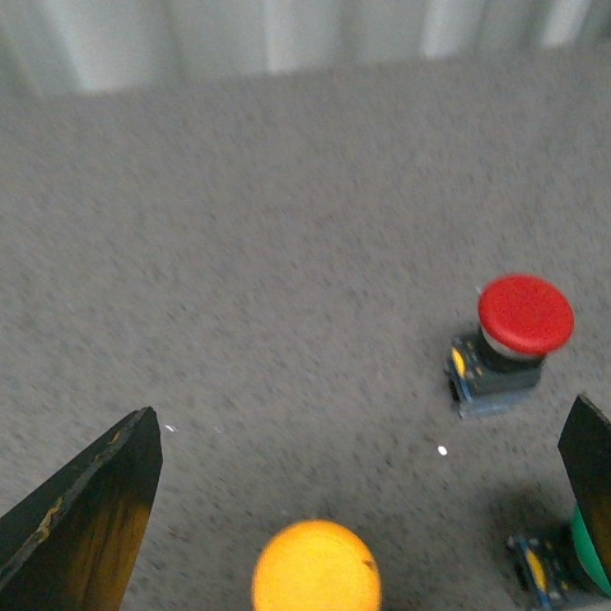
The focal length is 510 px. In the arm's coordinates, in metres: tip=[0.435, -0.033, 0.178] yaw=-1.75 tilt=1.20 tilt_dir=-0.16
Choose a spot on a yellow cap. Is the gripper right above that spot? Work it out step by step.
Yellow cap: pixel (316, 567)
Where the gripper would land: (345, 521)
Offset right in the image ≈ -0.010 m
Offset up in the image ≈ -0.014 m
Image right, in the arm's axes = (cos(yaw), sin(yaw)) = (cos(-1.75), sin(-1.75)) = (-0.178, -0.984)
Image up, in the arm's axes = (-sin(yaw), cos(yaw)) = (0.984, -0.178)
Move = offset right × image right + offset up × image up = -0.010 × (-0.178, -0.984) + (-0.014) × (0.984, -0.178) = (-0.012, 0.012) m
Goal = tip + move = (0.435, -0.033) + (-0.012, 0.012) = (0.423, -0.021) m
Length of the move = √((-0.012)² + 0.012²) = 0.017 m
Lined up (within 0.02 m)? 0.017 < 0.02, so yes
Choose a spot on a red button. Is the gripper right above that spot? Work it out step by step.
Red button: pixel (526, 312)
Where the gripper would land: (345, 521)
Offset right in the image ≈ 0.076 m
Offset up in the image ≈ 0.080 m
Image right, in the arm's axes = (cos(yaw), sin(yaw)) = (cos(-1.75), sin(-1.75)) = (-0.178, -0.984)
Image up, in the arm's axes = (-sin(yaw), cos(yaw)) = (0.984, -0.178)
Move = offset right × image right + offset up × image up = 0.076 × (-0.178, -0.984) + 0.080 × (0.984, -0.178) = (0.065, -0.089) m
Goal = tip + move = (0.435, -0.033) + (0.065, -0.089) = (0.500, -0.122) m
Length of the move = √(0.065² + (-0.089)²) = 0.110 m
Lined up (within 0.02 m)? 0.110 ≥ 0.02, so no
